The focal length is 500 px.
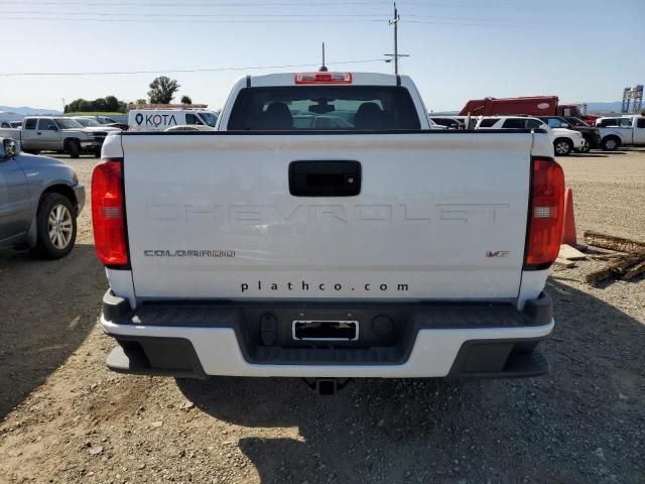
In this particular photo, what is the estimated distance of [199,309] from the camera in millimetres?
2408

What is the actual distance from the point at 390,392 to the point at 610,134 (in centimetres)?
2716

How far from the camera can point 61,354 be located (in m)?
3.77

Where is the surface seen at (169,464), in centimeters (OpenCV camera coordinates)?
(-79, 115, 260)

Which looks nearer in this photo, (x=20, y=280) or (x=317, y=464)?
(x=317, y=464)

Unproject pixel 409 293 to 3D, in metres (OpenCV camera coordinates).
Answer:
(0.42, 0.25, 2.40)

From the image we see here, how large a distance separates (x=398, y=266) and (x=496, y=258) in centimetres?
45

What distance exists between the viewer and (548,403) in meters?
3.13

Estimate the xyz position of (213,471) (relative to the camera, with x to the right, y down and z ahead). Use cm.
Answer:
(-55, 116, 255)

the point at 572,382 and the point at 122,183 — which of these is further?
the point at 572,382

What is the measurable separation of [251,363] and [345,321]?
48cm

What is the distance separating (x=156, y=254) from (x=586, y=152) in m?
27.1

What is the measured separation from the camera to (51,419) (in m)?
2.97

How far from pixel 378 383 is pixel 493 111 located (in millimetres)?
30754

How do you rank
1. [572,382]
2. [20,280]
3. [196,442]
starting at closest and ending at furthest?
[196,442] → [572,382] → [20,280]

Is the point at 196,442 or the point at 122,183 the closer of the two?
the point at 122,183

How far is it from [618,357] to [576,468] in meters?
1.51

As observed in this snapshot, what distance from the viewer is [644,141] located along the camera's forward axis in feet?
84.8

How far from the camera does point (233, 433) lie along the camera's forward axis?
2844 mm

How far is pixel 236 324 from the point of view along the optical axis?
2.31m

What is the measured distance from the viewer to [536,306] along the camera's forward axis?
7.57 feet

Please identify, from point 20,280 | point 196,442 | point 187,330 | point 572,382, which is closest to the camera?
point 187,330

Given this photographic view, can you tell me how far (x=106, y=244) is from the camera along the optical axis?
2.35 metres
